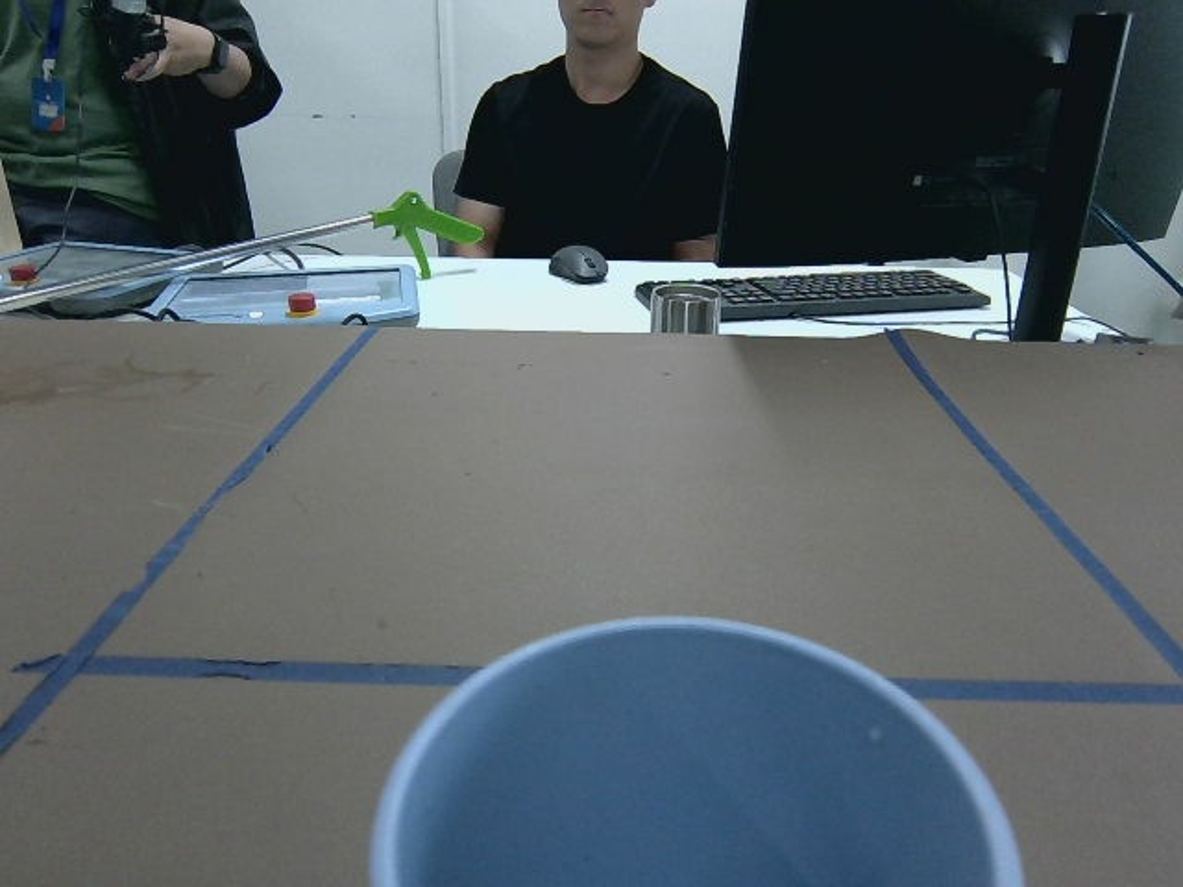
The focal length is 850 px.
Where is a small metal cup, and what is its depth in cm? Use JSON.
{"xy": [679, 305], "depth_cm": 69.1}
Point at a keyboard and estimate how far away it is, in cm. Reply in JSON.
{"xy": [827, 294], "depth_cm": 110.5}
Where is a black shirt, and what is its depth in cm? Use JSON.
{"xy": [621, 176], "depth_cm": 146.2}
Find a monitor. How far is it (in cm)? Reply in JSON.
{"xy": [906, 130], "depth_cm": 70.7}
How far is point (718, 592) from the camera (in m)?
0.350
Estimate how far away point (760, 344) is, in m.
0.648
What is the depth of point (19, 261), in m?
1.142
